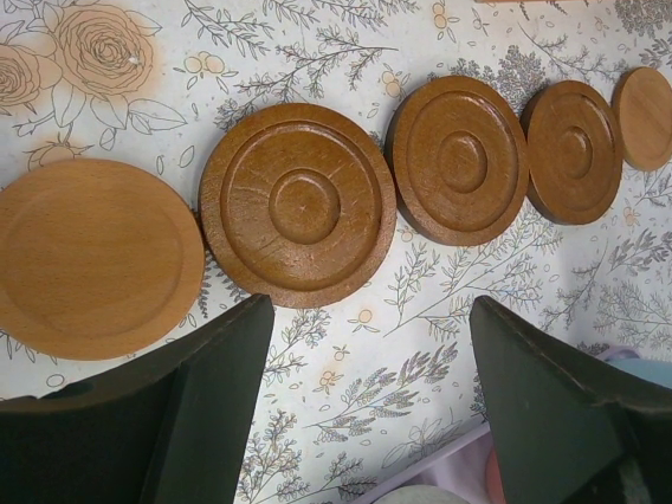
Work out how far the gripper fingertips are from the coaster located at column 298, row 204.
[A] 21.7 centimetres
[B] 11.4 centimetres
B

